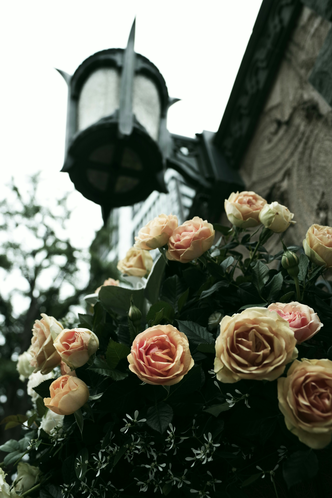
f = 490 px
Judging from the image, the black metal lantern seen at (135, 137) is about 53.2 centimeters long.
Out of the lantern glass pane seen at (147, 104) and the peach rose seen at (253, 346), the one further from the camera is the lantern glass pane.
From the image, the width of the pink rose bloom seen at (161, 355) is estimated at 7.3 centimeters.
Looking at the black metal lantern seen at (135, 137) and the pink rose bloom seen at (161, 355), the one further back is the black metal lantern.
